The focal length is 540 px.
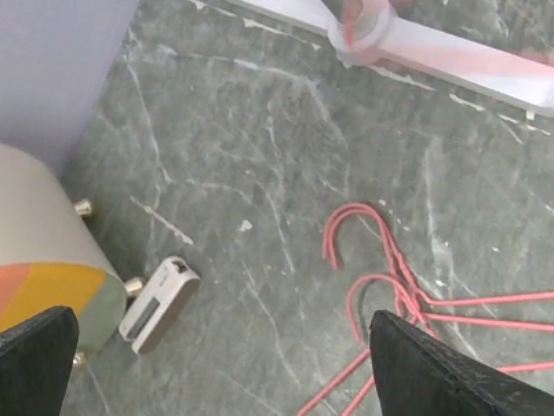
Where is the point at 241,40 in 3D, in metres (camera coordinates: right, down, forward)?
(-0.037, -0.170, 0.566)

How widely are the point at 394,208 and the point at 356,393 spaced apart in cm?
16.0

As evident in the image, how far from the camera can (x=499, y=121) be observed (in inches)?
17.21

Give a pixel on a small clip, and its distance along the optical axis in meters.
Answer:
[157, 305], 0.533 meters

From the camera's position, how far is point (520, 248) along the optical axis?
414mm

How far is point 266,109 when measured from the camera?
1.765ft

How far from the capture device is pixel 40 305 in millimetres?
443

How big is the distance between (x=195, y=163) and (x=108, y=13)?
8.42 inches

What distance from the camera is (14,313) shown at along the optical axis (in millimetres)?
428

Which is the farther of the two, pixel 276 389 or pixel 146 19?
pixel 146 19

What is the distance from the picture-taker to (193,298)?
543 mm

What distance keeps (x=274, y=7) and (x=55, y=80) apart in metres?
0.264

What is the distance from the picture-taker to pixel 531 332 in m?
0.401

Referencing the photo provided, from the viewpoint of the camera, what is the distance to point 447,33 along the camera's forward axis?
44.8 centimetres

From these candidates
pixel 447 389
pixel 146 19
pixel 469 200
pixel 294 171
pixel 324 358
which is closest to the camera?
pixel 447 389

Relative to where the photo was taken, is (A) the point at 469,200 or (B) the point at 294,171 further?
(B) the point at 294,171

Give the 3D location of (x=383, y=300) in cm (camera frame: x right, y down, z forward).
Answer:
(8.9, 7.8, 45.4)

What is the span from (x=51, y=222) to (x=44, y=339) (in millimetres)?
375
